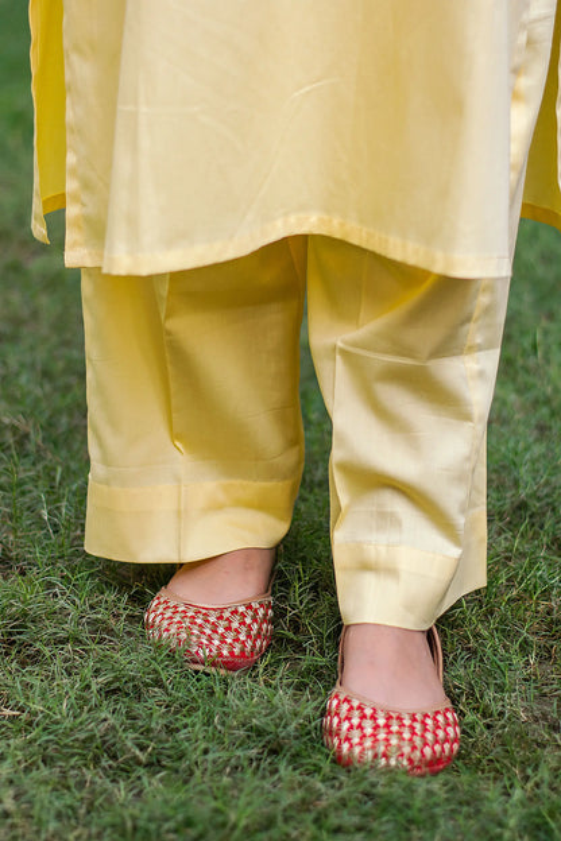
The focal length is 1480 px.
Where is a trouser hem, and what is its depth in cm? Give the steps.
Position in the image: (185, 519)
Edges: (85, 530), (290, 511)
Apparent size = √((290 − 85)² + (530 − 511)²) = 206 px
Actual size ≈ 15.0 cm
Distance = focal length × actual size ÷ apparent size = 1480 × 15.0 ÷ 206 = 107.8 cm
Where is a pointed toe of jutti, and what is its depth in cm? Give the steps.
Position in the image: (391, 729)
Edges: (324, 725), (459, 733)
Apparent size = √((459 − 324)² + (733 − 725)²) = 135 px
Actual size ≈ 8.6 cm
Distance = focal length × actual size ÷ apparent size = 1480 × 8.6 ÷ 135 = 94.3 cm
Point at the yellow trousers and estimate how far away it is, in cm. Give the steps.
Position in the image: (248, 427)
Edges: (91, 375), (483, 452)
Apparent size = √((483 − 91)² + (452 − 375)²) = 399 px
Actual size ≈ 27.3 cm
Distance = focal length × actual size ÷ apparent size = 1480 × 27.3 ÷ 399 = 101.3 cm
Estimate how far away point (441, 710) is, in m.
0.969
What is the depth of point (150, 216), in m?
0.888
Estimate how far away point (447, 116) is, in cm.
87.2
